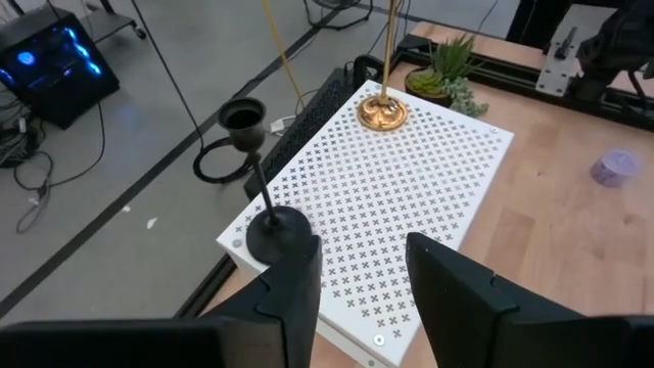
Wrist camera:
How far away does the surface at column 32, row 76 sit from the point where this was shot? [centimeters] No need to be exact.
177 cm
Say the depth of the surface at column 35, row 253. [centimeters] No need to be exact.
145 cm
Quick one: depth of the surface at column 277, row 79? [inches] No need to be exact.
83 in
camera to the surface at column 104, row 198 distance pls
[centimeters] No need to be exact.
161 cm
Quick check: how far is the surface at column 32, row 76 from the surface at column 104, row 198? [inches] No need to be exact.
33 in
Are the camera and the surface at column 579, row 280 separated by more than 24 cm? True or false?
true
